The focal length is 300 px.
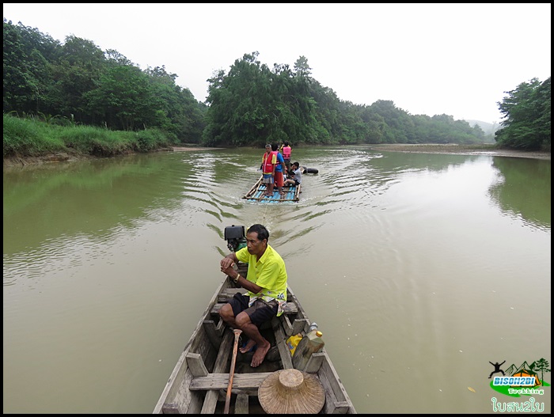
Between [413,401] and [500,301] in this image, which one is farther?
[500,301]

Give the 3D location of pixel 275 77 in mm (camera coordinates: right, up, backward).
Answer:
(-128, 14126, -31875)

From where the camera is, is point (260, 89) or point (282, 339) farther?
point (260, 89)

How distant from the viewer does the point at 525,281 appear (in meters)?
3.97

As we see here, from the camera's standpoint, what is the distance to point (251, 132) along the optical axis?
32406 mm

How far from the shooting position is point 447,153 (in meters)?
27.6

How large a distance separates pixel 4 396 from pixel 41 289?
1.72 m

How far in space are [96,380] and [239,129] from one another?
104ft

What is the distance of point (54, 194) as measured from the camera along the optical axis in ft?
27.2

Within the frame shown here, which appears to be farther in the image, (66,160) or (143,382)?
(66,160)

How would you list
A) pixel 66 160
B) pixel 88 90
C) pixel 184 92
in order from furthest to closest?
pixel 184 92 > pixel 88 90 > pixel 66 160

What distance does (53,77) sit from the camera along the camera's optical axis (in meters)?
23.4

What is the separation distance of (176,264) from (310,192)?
586 cm

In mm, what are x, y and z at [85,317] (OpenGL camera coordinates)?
(-2034, -1162, -3154)

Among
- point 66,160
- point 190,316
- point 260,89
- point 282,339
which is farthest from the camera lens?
point 260,89

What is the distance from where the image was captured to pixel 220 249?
5035mm

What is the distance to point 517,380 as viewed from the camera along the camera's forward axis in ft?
8.05

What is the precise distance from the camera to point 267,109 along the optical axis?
31.9 meters

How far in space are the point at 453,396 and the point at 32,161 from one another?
52.2ft

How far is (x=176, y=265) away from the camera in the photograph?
441 cm

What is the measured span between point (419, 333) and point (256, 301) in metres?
1.71

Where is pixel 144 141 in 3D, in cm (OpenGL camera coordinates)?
(-965, 490, -2158)

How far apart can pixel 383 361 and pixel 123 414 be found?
2.11 meters
